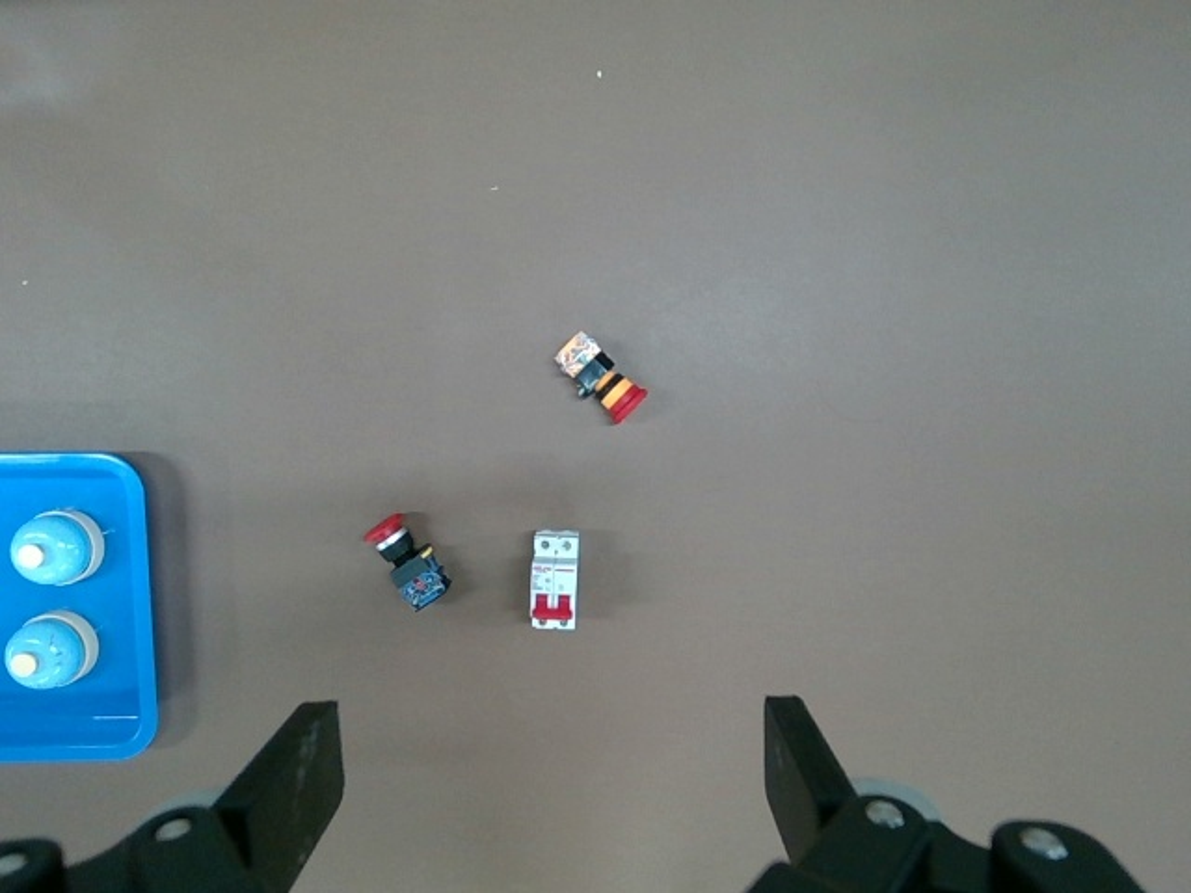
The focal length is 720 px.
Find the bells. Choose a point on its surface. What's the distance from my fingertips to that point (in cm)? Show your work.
Where the fingertips would meet: at (552, 711), depth: about 16.4 cm
Bells: at (53, 546), depth: about 58.2 cm
Ahead = object depth - fingertip depth = 58.2 - 16.4 = 41.8 cm
Right of the fingertips: about -43.6 cm
Down from the fingertips: about 1.9 cm
Distance = sqrt(ahead^2 + right^2 + down^2) = sqrt(41.8^2 + (-43.6)^2 + 1.9^2) = 60.4 cm
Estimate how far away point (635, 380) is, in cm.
61.2
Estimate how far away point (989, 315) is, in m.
0.608
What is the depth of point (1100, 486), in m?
0.621
